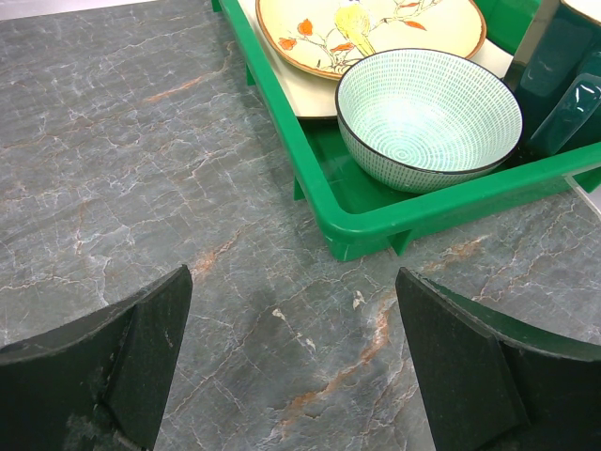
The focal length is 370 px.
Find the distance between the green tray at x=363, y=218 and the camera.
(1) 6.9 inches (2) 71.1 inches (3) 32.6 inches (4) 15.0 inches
1

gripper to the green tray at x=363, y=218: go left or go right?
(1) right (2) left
1

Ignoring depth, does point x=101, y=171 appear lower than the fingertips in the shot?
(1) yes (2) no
2

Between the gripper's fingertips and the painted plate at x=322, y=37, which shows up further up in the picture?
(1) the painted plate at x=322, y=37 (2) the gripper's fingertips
1

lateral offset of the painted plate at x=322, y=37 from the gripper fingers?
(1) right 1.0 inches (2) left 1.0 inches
1

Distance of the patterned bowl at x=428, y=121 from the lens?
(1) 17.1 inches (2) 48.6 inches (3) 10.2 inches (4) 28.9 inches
3

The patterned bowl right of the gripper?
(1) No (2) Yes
2

